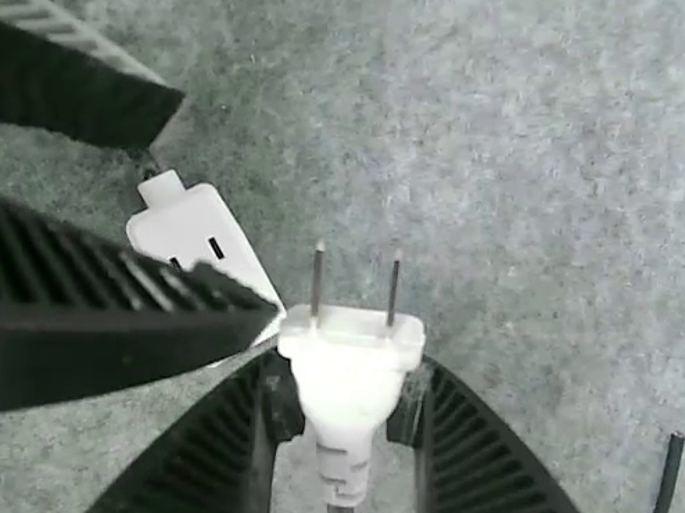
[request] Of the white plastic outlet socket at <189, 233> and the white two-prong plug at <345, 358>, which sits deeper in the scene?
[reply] white plastic outlet socket
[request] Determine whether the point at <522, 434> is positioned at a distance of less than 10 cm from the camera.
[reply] no
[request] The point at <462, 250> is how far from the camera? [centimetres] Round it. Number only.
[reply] 22
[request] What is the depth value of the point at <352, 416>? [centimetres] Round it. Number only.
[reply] 11
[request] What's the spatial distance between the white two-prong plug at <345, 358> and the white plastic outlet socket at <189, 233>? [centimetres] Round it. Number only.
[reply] 9
